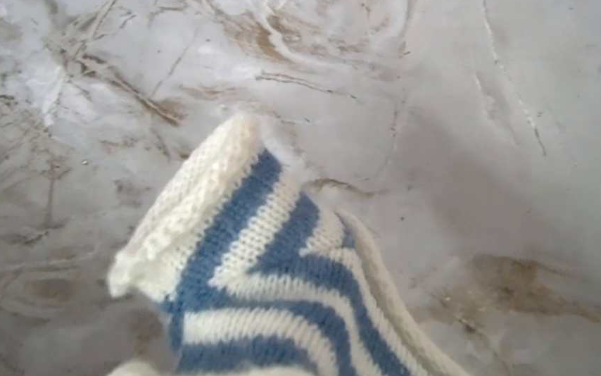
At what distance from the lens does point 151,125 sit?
25.3 centimetres

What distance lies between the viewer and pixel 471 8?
0.23 metres

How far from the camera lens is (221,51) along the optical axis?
0.25 meters

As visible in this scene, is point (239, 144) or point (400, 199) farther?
point (400, 199)

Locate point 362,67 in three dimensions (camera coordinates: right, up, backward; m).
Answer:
(0.031, 0.057, -0.232)

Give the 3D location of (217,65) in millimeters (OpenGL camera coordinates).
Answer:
(-44, 62, -252)

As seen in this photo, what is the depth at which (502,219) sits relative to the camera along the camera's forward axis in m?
0.20

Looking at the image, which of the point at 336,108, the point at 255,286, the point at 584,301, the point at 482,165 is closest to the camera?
the point at 255,286

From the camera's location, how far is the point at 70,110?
0.27 m

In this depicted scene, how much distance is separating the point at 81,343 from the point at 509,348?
19.0cm

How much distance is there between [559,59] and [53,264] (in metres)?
0.26

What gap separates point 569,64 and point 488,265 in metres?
0.10

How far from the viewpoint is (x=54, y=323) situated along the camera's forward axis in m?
0.24

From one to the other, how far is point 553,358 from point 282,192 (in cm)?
13.4

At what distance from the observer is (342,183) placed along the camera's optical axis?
0.22 metres

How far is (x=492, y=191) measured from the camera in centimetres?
20.4

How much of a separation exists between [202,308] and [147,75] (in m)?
0.18

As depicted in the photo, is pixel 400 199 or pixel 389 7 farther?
pixel 389 7

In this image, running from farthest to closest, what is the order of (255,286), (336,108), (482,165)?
(336,108)
(482,165)
(255,286)

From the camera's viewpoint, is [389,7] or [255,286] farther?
[389,7]

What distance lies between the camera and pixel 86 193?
0.828ft

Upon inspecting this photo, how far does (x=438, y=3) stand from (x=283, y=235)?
164mm

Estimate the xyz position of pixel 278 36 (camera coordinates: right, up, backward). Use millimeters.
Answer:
(-11, 76, -247)
